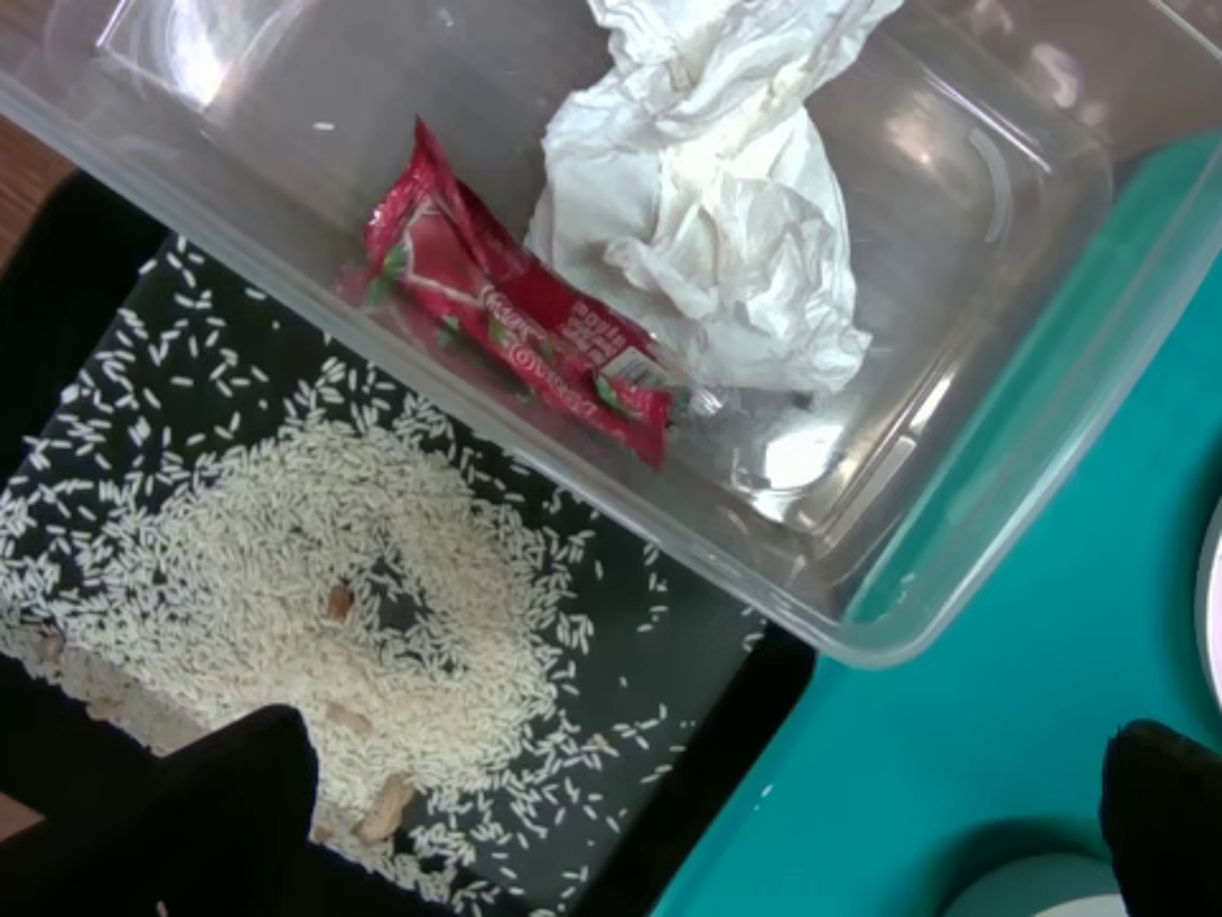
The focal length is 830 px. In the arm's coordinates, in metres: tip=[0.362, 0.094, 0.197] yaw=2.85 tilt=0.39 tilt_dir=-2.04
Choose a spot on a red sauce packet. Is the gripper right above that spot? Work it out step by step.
Red sauce packet: pixel (482, 284)
Going straight down, the gripper lands at: (678, 569)
Offset right in the image ≈ -0.057 m
Offset up in the image ≈ 0.074 m
Image right, in the arm's axes = (cos(yaw), sin(yaw)) = (cos(2.85), sin(2.85)) = (-0.958, 0.287)
Image up, in the arm's axes = (-sin(yaw), cos(yaw)) = (-0.287, -0.958)
Move = offset right × image right + offset up × image up = -0.057 × (-0.958, 0.287) + 0.074 × (-0.287, -0.958) = (0.033, -0.087) m
New position = tip + move = (0.362, 0.094) + (0.033, -0.087) = (0.395, 0.007) m
Length of the move = √(0.033² + (-0.087)²) = 0.093 m
Lined up (within 0.02 m)? 0.093 ≥ 0.02, so no
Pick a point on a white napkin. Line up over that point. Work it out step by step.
White napkin: pixel (691, 212)
Going straight down, the gripper lands at: (678, 569)
Offset right in the image ≈ 0.004 m
Offset up in the image ≈ 0.097 m
Image right, in the arm's axes = (cos(yaw), sin(yaw)) = (cos(2.85), sin(2.85)) = (-0.958, 0.287)
Image up, in the arm's axes = (-sin(yaw), cos(yaw)) = (-0.287, -0.958)
Move = offset right × image right + offset up × image up = 0.004 × (-0.958, 0.287) + 0.097 × (-0.287, -0.958) = (-0.032, -0.092) m
New position = tip + move = (0.362, 0.094) + (-0.032, -0.092) = (0.330, 0.002) m
Length of the move = √((-0.032)² + (-0.092)²) = 0.097 m
Already lined up (within 0.02 m)? 0.097 ≥ 0.02, so no
